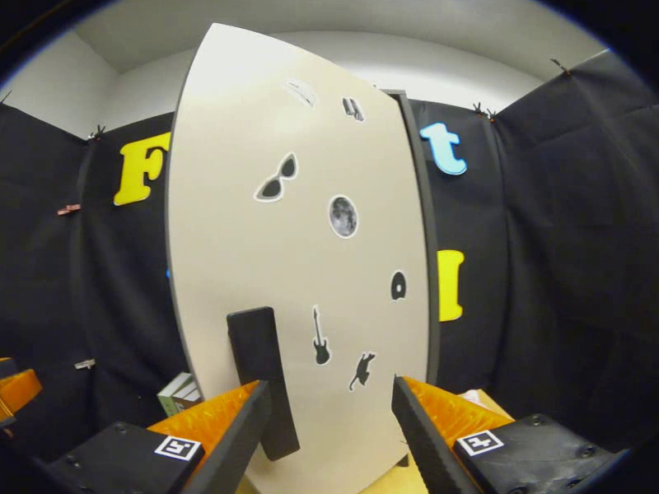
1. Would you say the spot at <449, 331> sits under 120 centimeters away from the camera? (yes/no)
yes
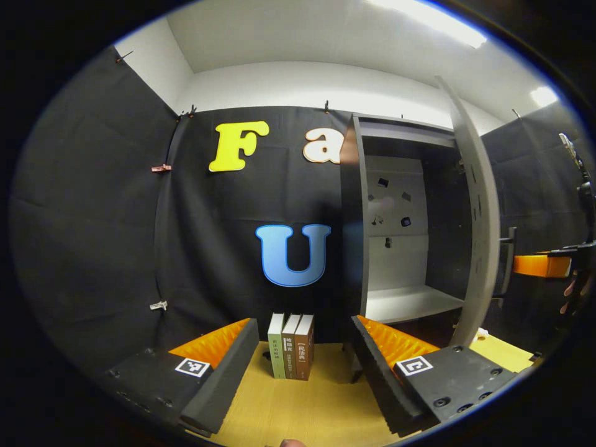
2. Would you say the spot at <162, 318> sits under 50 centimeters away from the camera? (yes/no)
no
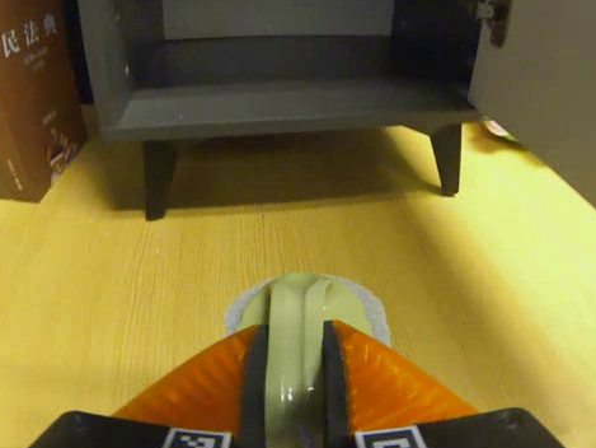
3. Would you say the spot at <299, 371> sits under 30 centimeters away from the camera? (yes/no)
yes
